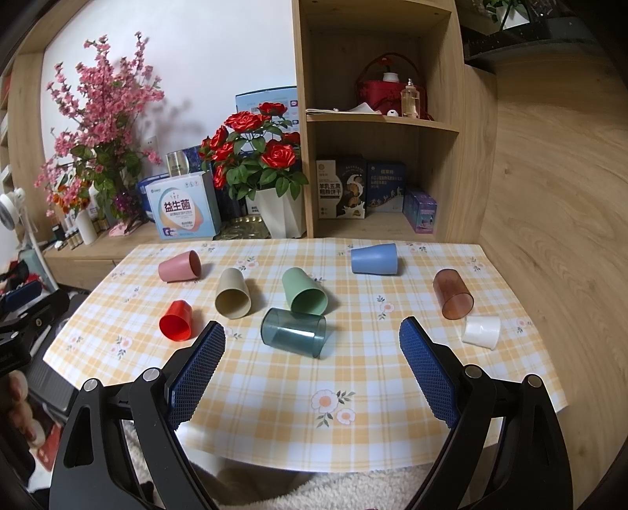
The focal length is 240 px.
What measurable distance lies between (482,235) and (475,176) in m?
0.189

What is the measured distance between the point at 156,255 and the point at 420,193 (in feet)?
3.084

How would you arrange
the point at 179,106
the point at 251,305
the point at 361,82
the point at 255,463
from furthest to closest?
the point at 179,106 → the point at 361,82 → the point at 251,305 → the point at 255,463

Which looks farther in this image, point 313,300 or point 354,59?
point 354,59

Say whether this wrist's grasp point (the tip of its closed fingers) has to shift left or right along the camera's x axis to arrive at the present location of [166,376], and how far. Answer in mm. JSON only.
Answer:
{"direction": "left", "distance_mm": 53}

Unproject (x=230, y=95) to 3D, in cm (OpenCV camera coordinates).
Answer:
(-32.9, -68.1, 79.1)

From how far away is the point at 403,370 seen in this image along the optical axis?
1.115ft

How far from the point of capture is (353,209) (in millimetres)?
864

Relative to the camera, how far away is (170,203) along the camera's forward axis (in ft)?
2.530

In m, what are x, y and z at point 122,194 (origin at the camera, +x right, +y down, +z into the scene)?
(-0.960, -0.340, 0.933)

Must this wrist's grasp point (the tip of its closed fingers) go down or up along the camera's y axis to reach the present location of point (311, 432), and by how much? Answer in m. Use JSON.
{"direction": "down", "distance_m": 0.195}

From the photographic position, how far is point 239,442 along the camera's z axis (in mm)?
252

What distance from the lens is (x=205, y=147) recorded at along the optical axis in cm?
65.4

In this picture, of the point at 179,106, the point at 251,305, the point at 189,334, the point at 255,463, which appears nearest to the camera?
the point at 255,463

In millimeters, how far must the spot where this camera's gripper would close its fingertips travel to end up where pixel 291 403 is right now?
249

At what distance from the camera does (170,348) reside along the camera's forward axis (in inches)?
15.32

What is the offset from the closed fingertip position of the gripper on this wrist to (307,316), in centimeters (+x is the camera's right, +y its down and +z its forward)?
(-0.4, 5.0, 24.1)

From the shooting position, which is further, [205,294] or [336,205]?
[336,205]

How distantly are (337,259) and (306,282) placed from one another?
19.9 cm

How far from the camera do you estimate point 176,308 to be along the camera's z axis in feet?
1.341

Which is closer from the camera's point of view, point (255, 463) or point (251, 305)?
point (255, 463)

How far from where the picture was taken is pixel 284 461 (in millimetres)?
231

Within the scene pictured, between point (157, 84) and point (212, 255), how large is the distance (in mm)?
779

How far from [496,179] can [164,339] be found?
911mm

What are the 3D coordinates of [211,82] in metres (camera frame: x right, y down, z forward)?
(-0.415, -0.752, 0.757)

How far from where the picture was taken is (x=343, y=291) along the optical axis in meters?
0.513

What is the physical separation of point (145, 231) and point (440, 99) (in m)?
1.310
